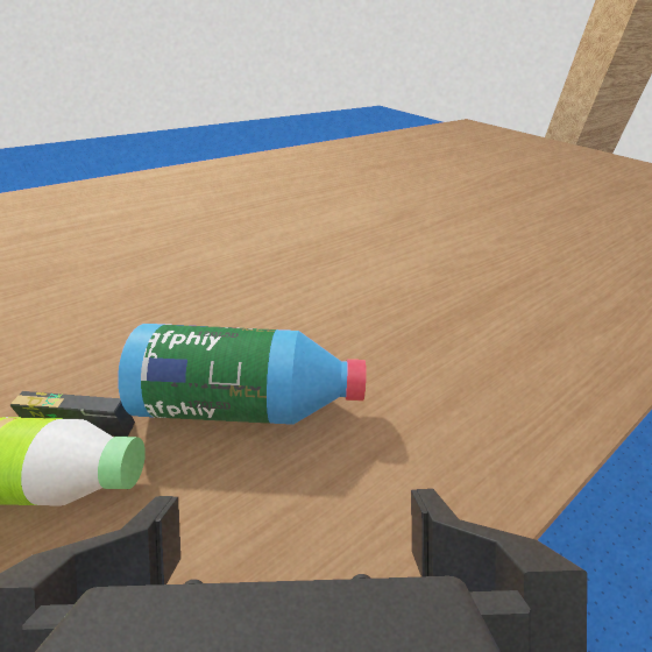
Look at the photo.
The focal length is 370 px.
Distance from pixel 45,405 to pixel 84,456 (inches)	2.7 inches
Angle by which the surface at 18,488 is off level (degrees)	67 deg
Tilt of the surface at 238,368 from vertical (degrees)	54 deg
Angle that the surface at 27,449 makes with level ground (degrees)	17 deg
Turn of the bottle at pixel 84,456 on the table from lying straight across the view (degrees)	1 deg
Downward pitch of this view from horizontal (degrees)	40 deg
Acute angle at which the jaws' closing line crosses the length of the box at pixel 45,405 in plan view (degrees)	6 deg
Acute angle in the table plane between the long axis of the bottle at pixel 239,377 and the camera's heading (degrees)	89 deg
